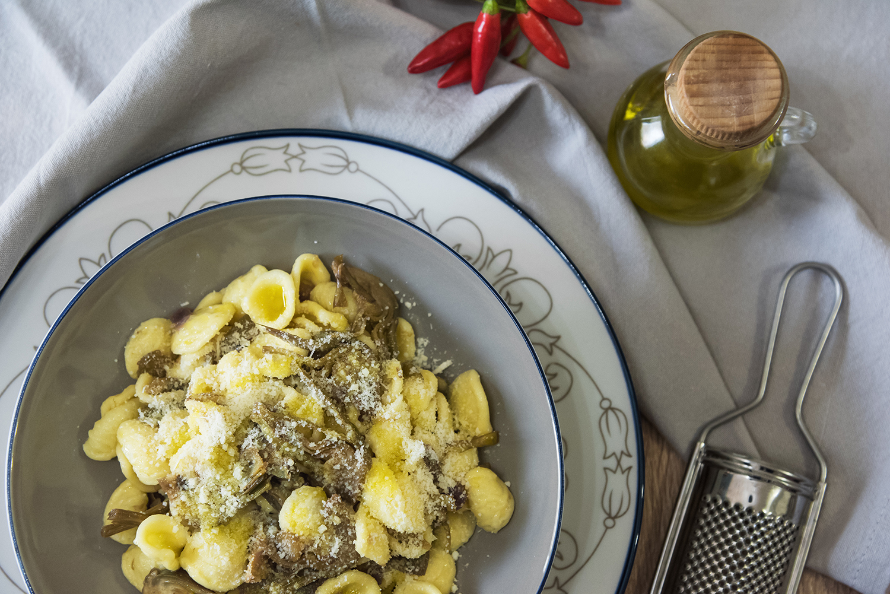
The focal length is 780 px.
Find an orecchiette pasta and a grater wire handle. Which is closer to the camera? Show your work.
Orecchiette pasta: pixel (110, 429), depth ~ 28.8 cm
Grater wire handle: pixel (809, 369), depth ~ 32.0 cm
Compare the depths: 28.8 < 32.0
Closer: orecchiette pasta
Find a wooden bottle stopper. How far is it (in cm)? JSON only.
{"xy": [726, 90], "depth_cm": 26.7}
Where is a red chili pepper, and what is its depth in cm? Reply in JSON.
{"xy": [443, 49], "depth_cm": 31.4}
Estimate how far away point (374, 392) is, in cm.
27.8
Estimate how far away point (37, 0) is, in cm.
32.7
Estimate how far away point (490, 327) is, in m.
0.295
